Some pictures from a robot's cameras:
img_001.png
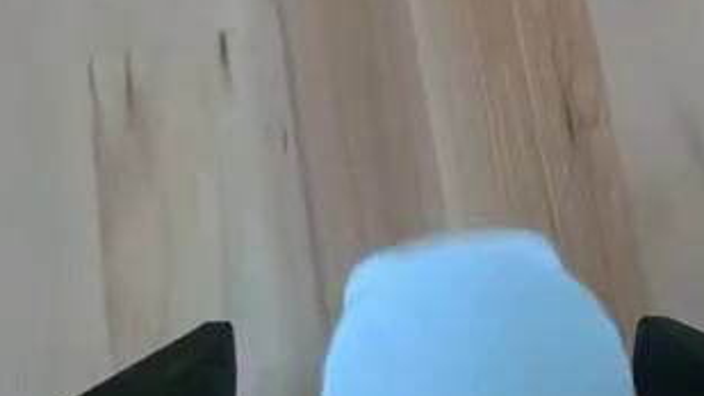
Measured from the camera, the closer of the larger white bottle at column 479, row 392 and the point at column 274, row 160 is the larger white bottle at column 479, row 392.
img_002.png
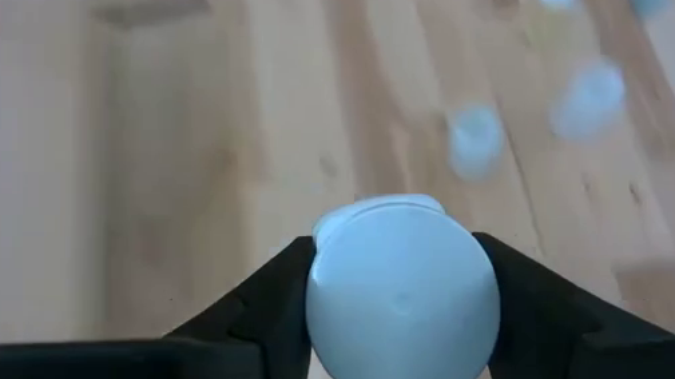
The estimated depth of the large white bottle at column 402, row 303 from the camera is 86mm.
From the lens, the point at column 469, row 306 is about 85mm away.
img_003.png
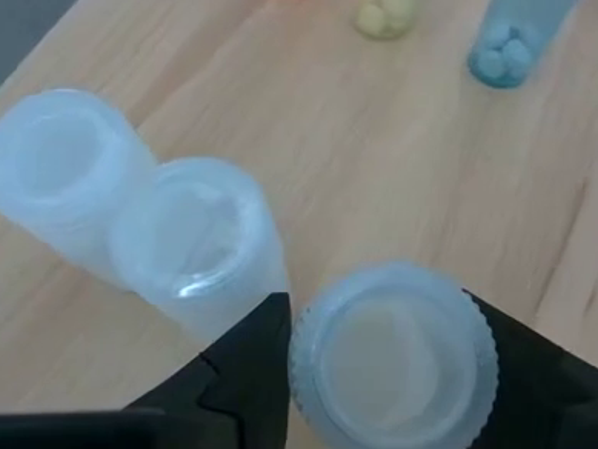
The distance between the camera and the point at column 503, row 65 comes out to 166mm.
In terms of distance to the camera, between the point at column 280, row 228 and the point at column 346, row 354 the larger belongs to the point at column 280, row 228.
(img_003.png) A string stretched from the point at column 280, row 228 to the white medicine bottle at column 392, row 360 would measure 90mm.
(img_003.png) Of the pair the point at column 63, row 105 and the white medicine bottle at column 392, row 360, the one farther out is the point at column 63, row 105.
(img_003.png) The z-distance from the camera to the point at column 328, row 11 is 186mm.
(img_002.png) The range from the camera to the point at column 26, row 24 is 465mm.
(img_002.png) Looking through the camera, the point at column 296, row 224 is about 352mm away.
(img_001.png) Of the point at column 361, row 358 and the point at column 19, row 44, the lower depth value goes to the point at column 361, row 358.
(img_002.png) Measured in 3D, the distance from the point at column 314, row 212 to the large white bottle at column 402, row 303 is 269mm.
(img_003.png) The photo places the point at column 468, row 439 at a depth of 71mm.
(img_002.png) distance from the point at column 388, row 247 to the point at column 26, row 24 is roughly 545mm
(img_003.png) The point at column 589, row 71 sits 174mm from the camera.
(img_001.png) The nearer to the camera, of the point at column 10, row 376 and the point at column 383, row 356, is the point at column 383, row 356.
